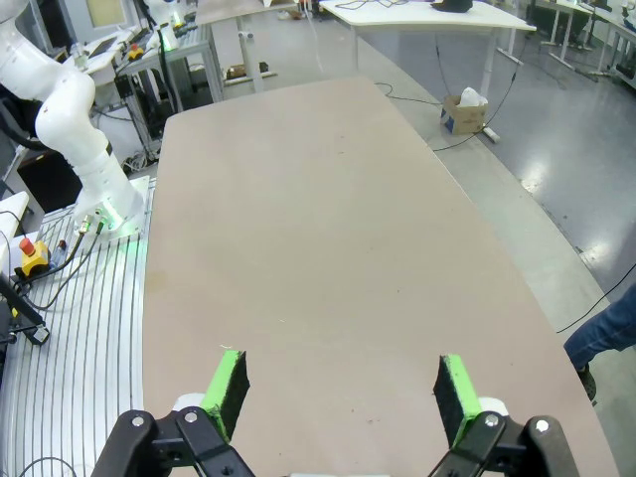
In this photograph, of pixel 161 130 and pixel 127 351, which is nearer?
pixel 127 351

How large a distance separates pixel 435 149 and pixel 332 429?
2.169 metres

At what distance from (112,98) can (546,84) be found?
12.938ft

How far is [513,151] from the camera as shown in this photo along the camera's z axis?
7.154ft

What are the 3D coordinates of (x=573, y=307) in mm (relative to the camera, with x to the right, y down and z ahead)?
(1254, 276, 1427)

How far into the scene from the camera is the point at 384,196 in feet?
2.124

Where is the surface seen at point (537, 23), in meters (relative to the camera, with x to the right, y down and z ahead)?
(3.154, -3.298, 3.706)

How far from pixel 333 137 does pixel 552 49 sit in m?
5.046

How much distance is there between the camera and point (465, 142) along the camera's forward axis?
2260 millimetres

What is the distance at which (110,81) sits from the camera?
6.225 ft

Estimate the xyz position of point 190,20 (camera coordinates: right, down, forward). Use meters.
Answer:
(-1.023, -1.837, 2.291)

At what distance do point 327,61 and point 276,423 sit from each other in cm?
355.8

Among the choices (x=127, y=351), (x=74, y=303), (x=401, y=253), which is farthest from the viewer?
(x=74, y=303)

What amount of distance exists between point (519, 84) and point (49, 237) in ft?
12.392

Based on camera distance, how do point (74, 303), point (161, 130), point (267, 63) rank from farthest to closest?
point (267, 63) → point (161, 130) → point (74, 303)

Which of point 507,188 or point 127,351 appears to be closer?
point 127,351

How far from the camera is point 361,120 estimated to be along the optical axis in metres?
0.816

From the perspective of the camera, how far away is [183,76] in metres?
2.540

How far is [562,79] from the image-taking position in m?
3.004

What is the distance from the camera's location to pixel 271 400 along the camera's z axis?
0.429m

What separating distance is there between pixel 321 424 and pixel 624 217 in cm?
246.3

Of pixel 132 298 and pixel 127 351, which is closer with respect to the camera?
pixel 127 351

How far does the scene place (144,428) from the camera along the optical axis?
0.078 metres
